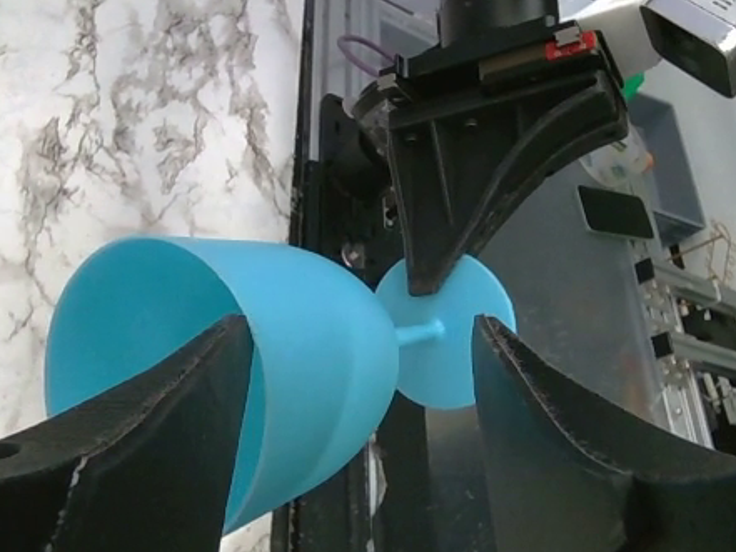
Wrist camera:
1. Could you estimate how far the spot at pixel (404, 309) is from the camera? Tell me briefly.
It's about 30.8 cm away.
2. The spot at pixel (109, 125) closer than 100 cm to the lens? Yes or no?
Yes.
3. For this photo, is the spot at pixel (653, 134) or the spot at pixel (244, 472) closer to the camera? Tell me briefly.
Closer: the spot at pixel (244, 472)
4. From the camera's point of view, is the spot at pixel (584, 164) more than 60 cm away? Yes or no?
Yes.
5. What's the camera depth reading for the spot at pixel (222, 199)? Tell me briefly.
57.4 cm from the camera.
6. Please report the distance between the lens and the spot at pixel (680, 239). Tell me briefly.
246.4 cm, roughly.
